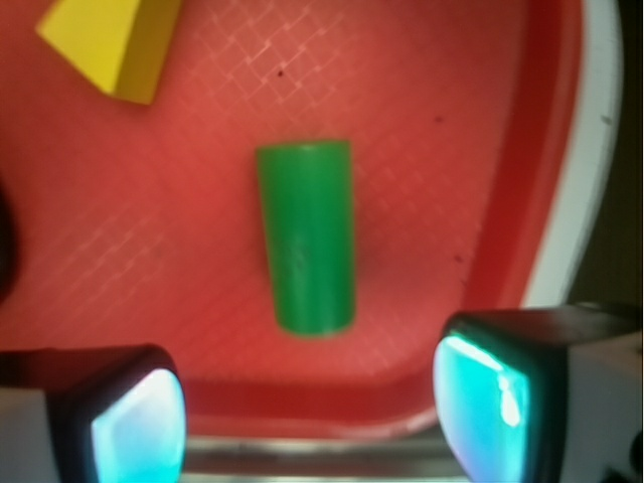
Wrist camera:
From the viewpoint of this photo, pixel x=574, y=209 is 13.5 cm away.
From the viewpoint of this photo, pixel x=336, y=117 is 11.5 cm away.
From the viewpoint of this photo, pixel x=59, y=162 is 11.2 cm away.
